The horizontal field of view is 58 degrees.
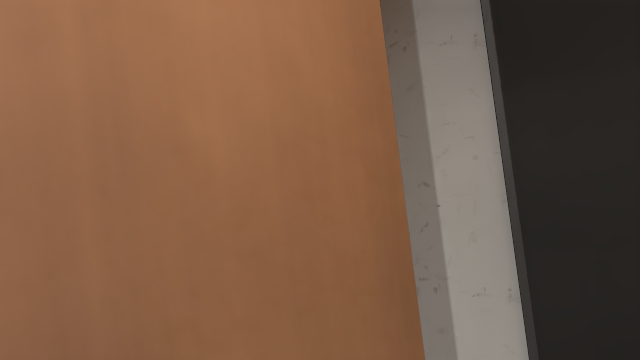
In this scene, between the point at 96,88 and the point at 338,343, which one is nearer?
the point at 96,88

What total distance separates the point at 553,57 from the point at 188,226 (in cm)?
62.8

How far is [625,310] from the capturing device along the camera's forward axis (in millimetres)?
360

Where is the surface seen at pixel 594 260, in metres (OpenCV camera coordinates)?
(0.173, 0.051, 0.365)

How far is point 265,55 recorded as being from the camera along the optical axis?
38.12 inches

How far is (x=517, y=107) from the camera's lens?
379mm

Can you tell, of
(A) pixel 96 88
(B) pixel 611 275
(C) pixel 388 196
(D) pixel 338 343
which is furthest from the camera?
(C) pixel 388 196

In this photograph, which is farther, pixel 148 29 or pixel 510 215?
pixel 148 29

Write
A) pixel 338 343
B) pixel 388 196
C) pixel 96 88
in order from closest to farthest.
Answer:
pixel 96 88, pixel 338 343, pixel 388 196

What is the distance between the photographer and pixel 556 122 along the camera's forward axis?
373 millimetres

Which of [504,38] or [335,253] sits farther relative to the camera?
[335,253]

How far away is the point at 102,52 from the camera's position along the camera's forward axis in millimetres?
838

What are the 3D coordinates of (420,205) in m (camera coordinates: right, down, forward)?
(0.071, 0.018, 0.407)

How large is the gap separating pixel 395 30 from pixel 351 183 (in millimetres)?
620

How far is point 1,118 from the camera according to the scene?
76.6cm

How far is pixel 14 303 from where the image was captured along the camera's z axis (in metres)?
0.751

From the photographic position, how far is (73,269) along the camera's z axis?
790 mm

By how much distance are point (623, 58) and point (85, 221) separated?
2.267 feet

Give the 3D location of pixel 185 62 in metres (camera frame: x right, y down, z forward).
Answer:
(-0.209, -0.182, 0.898)

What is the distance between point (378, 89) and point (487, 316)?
29.19 inches

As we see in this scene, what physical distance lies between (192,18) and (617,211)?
0.726m

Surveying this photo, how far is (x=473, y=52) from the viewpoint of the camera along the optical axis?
38.8 cm

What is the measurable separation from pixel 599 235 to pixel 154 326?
0.651m
